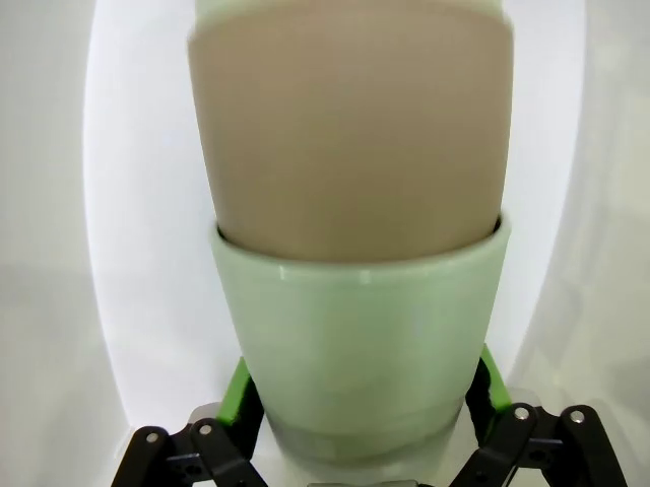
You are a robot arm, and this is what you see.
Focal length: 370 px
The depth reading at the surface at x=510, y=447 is 8 cm.
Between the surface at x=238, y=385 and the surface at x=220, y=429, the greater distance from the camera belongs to the surface at x=238, y=385.
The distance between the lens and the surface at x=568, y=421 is 8 cm.
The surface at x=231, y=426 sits 9 cm from the camera.
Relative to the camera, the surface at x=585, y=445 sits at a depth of 7 cm.
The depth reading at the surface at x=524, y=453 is 8 cm.
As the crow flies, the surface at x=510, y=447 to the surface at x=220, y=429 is 8 cm.
